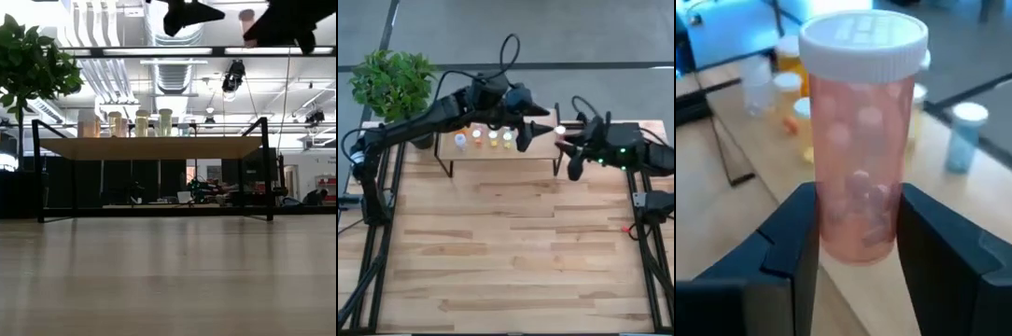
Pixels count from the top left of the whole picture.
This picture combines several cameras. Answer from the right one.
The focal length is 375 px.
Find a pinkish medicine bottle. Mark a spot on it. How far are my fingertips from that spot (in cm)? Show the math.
Where the fingertips would meet: at (866, 202), depth ≈ 10.9 cm
Pinkish medicine bottle: at (860, 132), depth ≈ 8.3 cm
Forward = object depth - fingertip depth = 8.3 - 10.9 = -2.6 cm
Right of the fingertips ≈ -0.4 cm
Down from the fingertips ≈ -2.0 cm
Distance = sqrt(forward^2 + right^2 + down^2) = sqrt((-2.6)^2 + (-0.4)^2 + (-2.0)^2) = 3.3 cm
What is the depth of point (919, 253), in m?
0.084
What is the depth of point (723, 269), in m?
0.061
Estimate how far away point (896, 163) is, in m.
0.091
